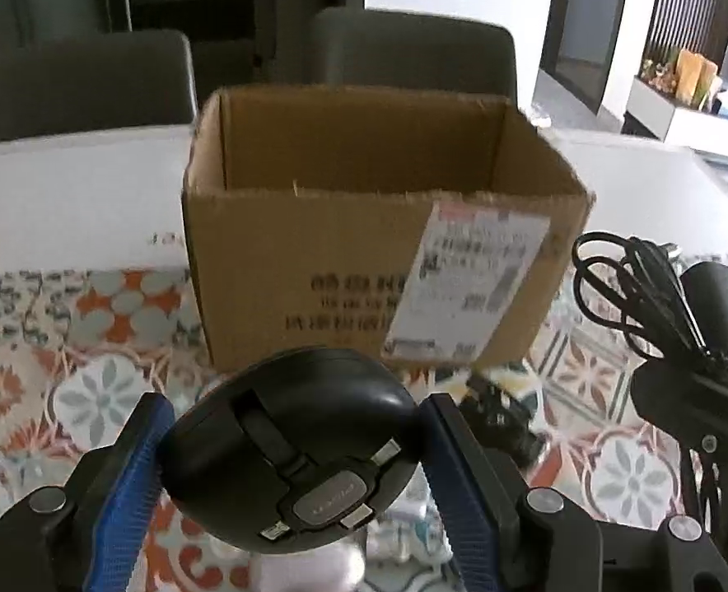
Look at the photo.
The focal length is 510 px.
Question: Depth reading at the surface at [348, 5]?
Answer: 126.6 centimetres

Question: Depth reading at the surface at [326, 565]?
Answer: 23.7 centimetres

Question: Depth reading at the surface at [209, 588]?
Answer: 24.2 centimetres

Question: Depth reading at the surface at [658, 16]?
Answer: 210.1 centimetres

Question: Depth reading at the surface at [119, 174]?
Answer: 53.2 centimetres

